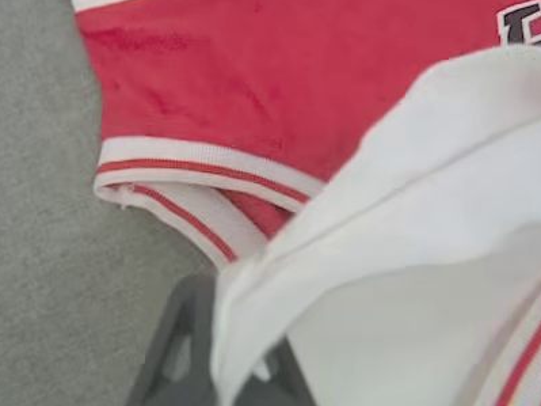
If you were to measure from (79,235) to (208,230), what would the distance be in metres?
0.046

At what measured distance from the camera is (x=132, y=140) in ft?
0.774

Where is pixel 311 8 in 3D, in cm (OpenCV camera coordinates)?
(1.5, -7.5, 25.7)

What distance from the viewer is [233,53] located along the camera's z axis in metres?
0.250

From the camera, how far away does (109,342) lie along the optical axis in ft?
0.716

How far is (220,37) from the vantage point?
0.254 meters

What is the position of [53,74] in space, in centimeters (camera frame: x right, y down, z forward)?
(-8.6, -5.1, 25.6)

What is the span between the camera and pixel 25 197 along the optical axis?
0.237 meters

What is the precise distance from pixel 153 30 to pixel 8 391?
0.141 meters

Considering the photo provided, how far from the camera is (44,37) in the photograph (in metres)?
0.262

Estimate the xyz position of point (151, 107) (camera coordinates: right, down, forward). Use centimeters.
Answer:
(-4.5, -3.5, 24.4)

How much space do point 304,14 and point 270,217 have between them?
0.086 meters

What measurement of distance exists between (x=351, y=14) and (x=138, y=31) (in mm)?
82

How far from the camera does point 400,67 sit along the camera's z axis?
24.5cm

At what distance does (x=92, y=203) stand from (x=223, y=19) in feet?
0.286

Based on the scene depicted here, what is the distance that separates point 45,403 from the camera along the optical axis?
0.212 m

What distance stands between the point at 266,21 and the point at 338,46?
1.18 inches

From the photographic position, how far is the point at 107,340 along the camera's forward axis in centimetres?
21.9
